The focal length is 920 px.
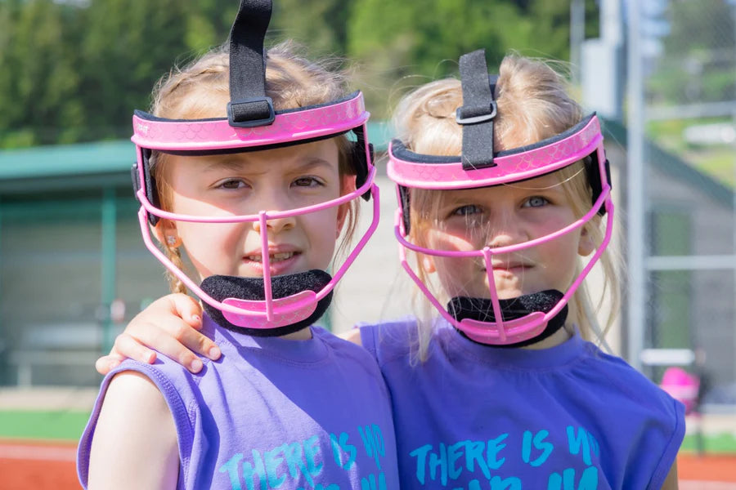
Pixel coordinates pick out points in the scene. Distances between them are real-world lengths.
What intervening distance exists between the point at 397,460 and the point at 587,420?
19.1 inches

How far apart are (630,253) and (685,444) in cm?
265

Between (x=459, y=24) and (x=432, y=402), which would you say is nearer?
(x=432, y=402)

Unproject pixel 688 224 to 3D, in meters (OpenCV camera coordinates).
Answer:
(4.93, -0.31, 14.15)

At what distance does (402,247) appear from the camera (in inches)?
92.5

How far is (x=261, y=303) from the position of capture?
1860 millimetres

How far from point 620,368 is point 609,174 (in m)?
0.52

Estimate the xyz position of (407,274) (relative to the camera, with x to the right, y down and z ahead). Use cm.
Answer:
(11, 8, 250)

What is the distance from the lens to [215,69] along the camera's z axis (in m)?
2.03

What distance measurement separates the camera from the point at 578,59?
98.9 feet

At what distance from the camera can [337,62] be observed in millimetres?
2412

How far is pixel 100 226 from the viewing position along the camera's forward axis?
15.9m

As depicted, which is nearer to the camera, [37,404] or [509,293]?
[509,293]

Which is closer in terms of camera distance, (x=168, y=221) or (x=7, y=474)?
(x=168, y=221)

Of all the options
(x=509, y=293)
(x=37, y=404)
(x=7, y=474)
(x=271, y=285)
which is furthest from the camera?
(x=37, y=404)

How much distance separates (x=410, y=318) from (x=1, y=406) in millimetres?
13513

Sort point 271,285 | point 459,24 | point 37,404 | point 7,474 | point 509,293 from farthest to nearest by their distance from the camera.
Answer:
point 459,24 → point 37,404 → point 7,474 → point 509,293 → point 271,285

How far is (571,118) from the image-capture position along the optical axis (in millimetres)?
2396

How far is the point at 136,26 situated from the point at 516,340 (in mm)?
43711

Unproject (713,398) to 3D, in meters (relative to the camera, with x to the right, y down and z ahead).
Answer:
(4.27, 1.89, 11.38)

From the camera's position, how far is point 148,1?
44.3 metres

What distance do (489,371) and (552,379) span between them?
164 mm

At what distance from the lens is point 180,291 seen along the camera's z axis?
2145mm
